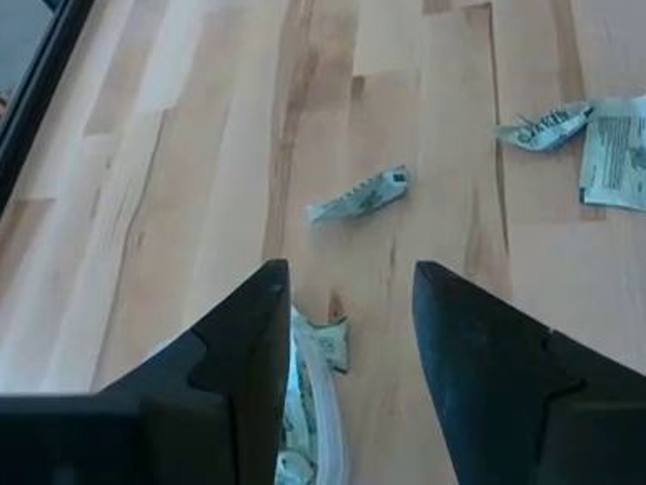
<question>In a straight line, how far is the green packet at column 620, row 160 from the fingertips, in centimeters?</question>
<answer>20.1</answer>
